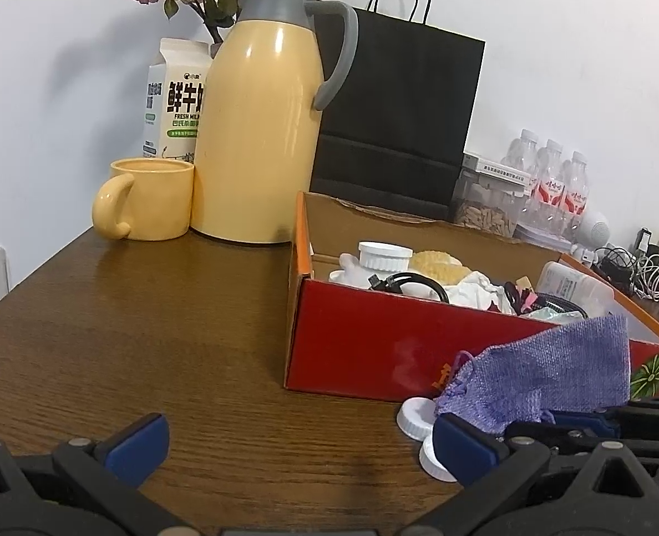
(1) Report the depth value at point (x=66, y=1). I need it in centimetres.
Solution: 52 centimetres
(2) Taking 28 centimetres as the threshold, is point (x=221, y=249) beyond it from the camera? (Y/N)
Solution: Y
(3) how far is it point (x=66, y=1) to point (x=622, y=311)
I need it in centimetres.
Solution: 94 centimetres
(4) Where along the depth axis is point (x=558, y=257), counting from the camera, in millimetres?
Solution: 458 millimetres
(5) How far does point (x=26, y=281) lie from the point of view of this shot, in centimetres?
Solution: 28 centimetres
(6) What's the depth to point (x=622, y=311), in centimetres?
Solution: 34 centimetres
